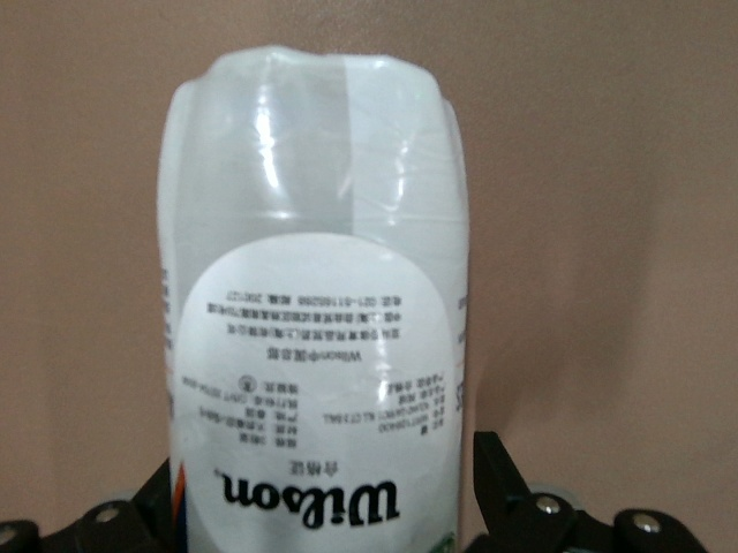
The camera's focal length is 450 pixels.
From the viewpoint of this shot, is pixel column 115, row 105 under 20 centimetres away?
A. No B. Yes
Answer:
B
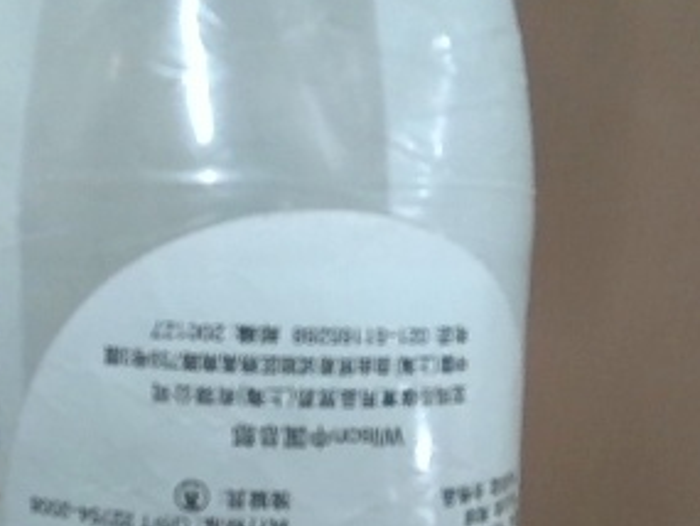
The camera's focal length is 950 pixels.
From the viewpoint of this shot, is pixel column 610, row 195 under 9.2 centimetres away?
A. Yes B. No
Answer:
B
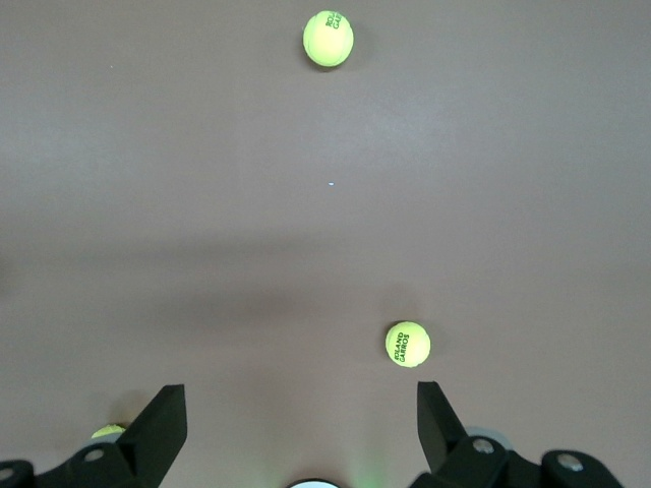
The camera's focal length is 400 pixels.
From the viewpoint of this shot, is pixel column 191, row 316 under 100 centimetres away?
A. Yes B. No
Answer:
A
